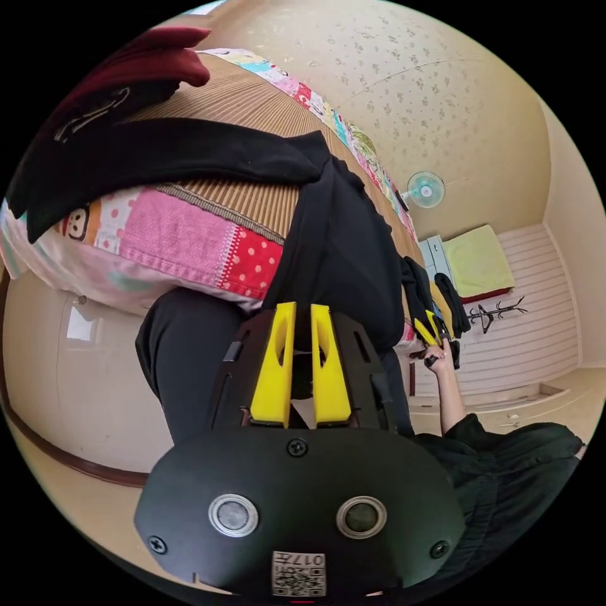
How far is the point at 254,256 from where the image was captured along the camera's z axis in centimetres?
21.7

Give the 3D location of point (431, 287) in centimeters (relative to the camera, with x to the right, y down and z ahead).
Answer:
(72.8, -13.0, 87.4)

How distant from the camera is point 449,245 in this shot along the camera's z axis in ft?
6.906

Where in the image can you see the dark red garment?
(148,57)

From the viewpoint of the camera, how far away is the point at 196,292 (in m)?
0.208

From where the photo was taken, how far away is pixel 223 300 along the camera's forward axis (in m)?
0.231

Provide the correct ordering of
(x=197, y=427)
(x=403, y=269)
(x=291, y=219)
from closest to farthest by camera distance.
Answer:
1. (x=197, y=427)
2. (x=291, y=219)
3. (x=403, y=269)

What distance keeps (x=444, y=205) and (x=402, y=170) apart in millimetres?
836

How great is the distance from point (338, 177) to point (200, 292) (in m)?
0.415

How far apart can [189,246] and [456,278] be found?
296.5 centimetres

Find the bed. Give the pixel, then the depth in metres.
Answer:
(189,246), 0.168 metres

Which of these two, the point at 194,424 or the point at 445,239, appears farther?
the point at 445,239

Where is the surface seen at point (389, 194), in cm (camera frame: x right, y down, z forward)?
(69.7, -94.7, 119.2)

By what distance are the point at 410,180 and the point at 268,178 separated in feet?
6.215

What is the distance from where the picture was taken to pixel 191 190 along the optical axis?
0.160 metres

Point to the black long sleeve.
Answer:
(341, 246)

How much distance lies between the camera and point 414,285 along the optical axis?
2.400 ft

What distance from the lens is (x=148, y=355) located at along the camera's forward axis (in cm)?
18.6

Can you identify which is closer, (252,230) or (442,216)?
(252,230)

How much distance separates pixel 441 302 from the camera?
0.836 m
